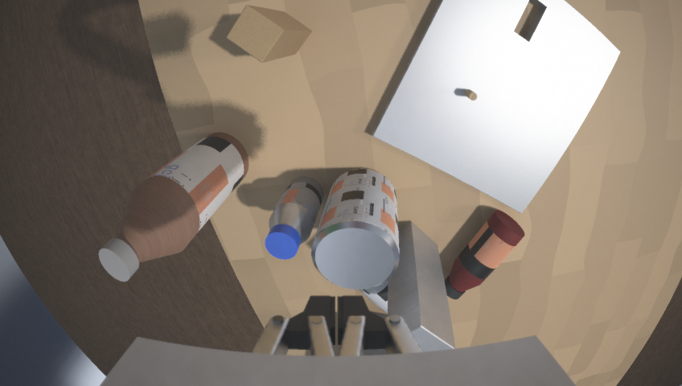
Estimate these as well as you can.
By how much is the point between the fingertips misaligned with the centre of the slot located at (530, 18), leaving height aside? 211 millimeters
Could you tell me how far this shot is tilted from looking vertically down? 29 deg
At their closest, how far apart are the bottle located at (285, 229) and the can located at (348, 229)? 7 millimeters
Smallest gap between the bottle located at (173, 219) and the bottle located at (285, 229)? 50 millimeters
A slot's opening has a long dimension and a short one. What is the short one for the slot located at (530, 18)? 19 millimeters
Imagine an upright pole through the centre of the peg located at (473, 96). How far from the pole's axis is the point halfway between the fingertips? 116 millimeters
